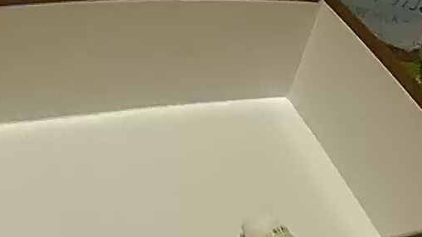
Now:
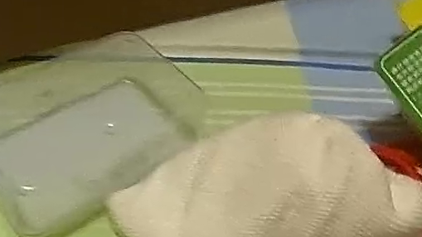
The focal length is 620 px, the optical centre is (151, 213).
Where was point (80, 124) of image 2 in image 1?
out of view
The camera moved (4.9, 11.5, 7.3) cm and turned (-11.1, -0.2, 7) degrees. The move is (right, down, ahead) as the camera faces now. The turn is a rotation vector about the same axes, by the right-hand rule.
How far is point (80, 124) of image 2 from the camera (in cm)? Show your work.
Same point in image 1: out of view, so can't triangulate
Depth ≈ 25.6 cm
